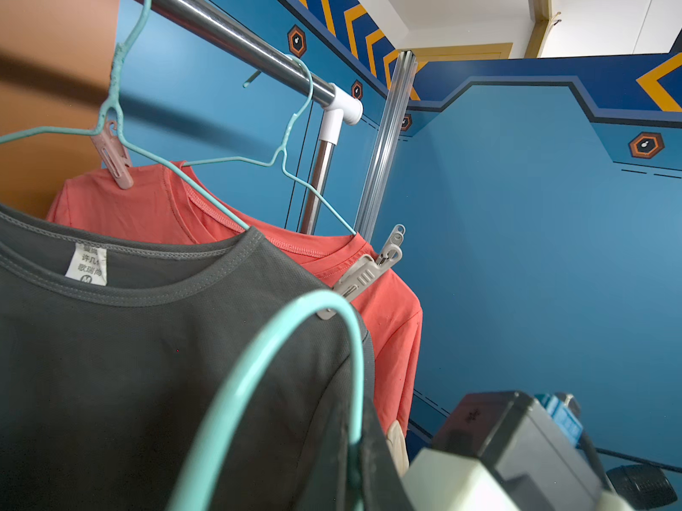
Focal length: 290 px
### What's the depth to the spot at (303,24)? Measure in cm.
Roughly 52.0 cm.

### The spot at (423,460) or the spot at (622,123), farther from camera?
The spot at (622,123) is deeper.

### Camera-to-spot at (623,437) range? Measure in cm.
I'd estimate 49.1 cm.

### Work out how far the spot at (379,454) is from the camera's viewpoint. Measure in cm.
7.0 cm from the camera.

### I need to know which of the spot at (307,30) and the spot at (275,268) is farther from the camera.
the spot at (307,30)

